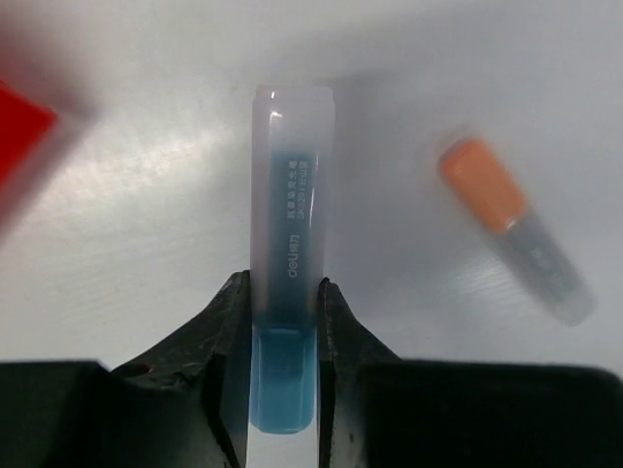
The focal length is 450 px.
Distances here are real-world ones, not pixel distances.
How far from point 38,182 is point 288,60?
0.124 metres

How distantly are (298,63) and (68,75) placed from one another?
9.9cm

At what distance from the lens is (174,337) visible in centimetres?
9.3

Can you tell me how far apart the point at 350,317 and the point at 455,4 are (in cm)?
16.7

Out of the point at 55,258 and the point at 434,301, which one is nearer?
the point at 55,258

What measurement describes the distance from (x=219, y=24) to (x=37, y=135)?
87mm

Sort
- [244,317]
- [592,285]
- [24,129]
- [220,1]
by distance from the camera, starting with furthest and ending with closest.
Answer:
[592,285], [220,1], [24,129], [244,317]

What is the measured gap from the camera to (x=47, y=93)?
192mm

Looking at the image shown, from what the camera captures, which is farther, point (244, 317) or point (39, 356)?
point (39, 356)

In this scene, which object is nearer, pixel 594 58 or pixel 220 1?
pixel 220 1

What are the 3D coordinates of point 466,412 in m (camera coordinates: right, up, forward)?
(0.011, -0.013, 0.032)

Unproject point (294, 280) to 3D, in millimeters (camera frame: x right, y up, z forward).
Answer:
(-5, -14, 139)

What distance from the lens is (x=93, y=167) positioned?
20.1cm

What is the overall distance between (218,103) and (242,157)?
0.026 meters

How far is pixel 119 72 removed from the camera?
0.634ft

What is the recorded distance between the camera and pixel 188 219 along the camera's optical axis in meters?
0.212

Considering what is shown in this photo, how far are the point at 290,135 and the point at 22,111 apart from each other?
103 mm

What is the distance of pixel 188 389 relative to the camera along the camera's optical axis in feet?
0.211

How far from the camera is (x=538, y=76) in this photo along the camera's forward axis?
21.5 cm

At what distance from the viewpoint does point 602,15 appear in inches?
8.35

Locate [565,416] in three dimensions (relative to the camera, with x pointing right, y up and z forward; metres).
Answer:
(0.018, -0.013, 0.032)

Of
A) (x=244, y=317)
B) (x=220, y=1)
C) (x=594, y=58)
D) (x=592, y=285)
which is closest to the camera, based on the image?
(x=244, y=317)

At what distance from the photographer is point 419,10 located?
0.202 metres
